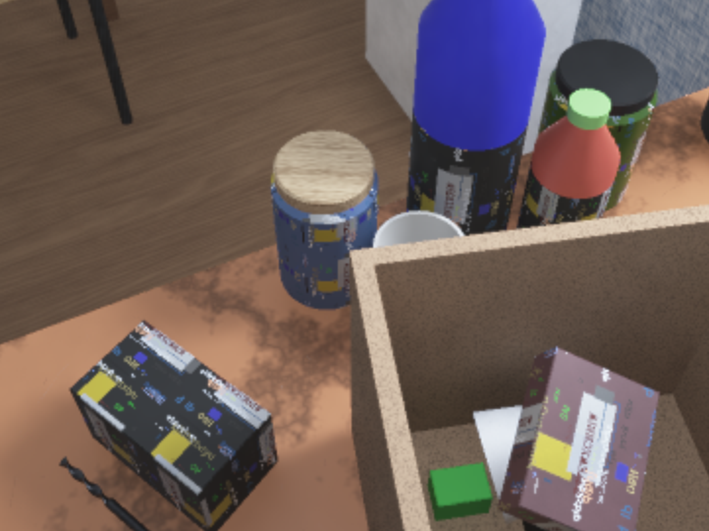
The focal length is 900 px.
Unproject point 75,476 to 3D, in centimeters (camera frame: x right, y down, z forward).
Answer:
(-20.1, 15.1, 66.1)

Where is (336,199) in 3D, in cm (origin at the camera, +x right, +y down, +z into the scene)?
(-1.3, -4.8, 64.1)

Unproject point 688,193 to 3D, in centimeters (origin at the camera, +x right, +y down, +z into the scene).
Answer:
(30.8, -6.7, 82.6)

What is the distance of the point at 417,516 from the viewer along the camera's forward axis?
16.57 inches

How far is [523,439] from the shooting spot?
504 millimetres

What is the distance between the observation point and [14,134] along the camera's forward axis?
2.127 m

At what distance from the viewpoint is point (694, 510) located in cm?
64.8

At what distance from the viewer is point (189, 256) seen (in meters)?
1.911

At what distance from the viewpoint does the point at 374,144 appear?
210.6cm

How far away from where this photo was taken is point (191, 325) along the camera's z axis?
0.742 metres

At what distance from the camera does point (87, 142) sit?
83.10 inches

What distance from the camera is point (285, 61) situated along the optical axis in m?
2.282
